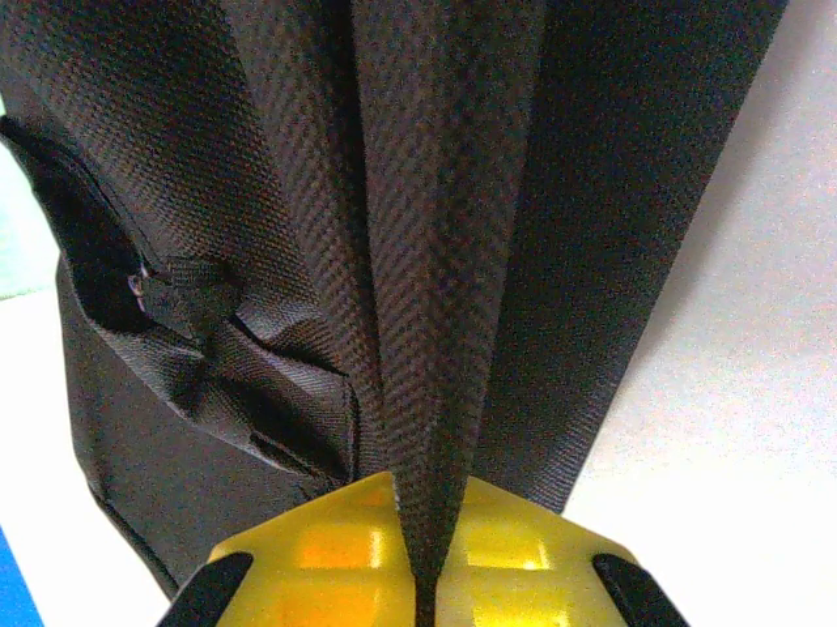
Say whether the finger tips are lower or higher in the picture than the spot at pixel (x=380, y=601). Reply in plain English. In the picture, the finger tips appear higher than the spot at pixel (x=380, y=601).
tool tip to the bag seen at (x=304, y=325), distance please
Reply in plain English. Distance from the claw tips to the bag is estimated at 0.057 metres.
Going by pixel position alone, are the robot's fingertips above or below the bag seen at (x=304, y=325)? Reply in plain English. In the picture, the robot's fingertips are below the bag seen at (x=304, y=325).
